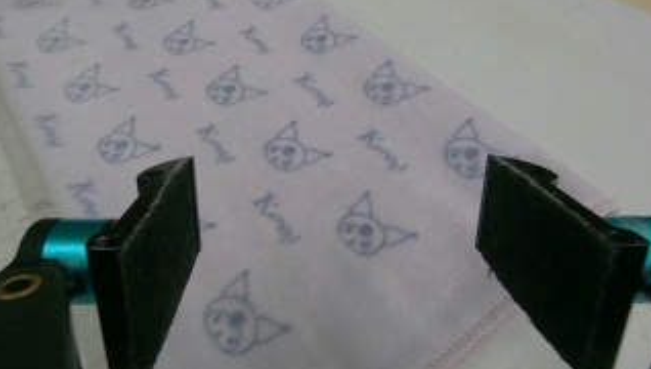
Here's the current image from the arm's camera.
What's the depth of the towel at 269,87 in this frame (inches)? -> around 9.0 in
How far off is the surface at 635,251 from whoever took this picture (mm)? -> around 70 mm
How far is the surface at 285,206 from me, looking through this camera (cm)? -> around 18.4 cm
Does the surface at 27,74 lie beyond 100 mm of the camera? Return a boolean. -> true
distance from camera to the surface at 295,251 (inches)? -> around 6.8 in
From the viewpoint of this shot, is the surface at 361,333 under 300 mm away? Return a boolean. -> true
